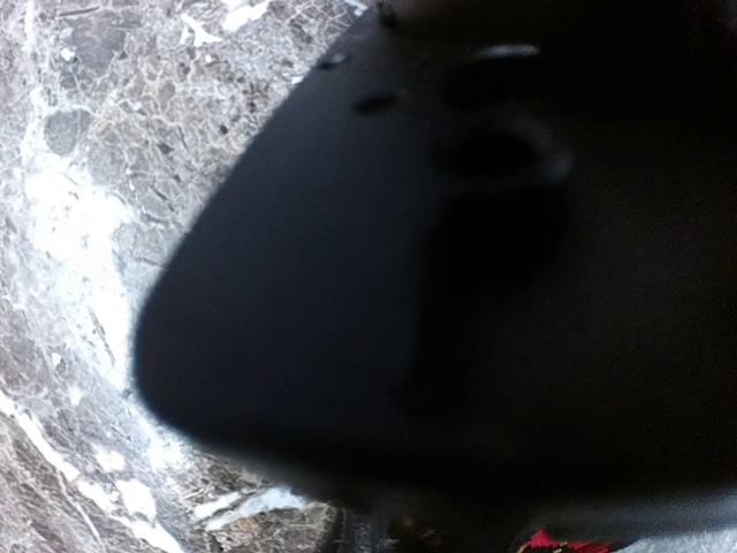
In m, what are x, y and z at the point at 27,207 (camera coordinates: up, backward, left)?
(0.016, -0.070, 0.078)

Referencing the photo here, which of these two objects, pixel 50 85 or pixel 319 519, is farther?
pixel 319 519

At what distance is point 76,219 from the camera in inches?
2.90

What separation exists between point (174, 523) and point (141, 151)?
0.319 feet

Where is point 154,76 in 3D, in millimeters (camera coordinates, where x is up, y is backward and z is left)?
(45, -73, 46)

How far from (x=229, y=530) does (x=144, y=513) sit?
2.5 centimetres

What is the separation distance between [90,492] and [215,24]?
0.413 ft

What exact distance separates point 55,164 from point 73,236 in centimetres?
1.8

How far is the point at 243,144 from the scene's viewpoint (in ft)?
0.262

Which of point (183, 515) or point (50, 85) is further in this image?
point (183, 515)

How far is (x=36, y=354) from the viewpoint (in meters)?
0.075

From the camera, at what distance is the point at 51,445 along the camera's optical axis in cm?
7.8

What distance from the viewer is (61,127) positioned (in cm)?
6.9

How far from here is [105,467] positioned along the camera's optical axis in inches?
3.23

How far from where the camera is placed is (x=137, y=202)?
0.251 ft

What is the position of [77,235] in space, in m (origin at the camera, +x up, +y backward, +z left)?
(0.009, -0.074, 0.064)

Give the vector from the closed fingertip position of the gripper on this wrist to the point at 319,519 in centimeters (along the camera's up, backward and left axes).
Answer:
(-1.4, 0.0, 1.1)

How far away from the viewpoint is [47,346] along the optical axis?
0.247ft

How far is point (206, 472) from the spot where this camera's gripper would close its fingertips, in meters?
0.039

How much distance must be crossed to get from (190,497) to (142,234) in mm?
68

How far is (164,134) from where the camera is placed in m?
0.076
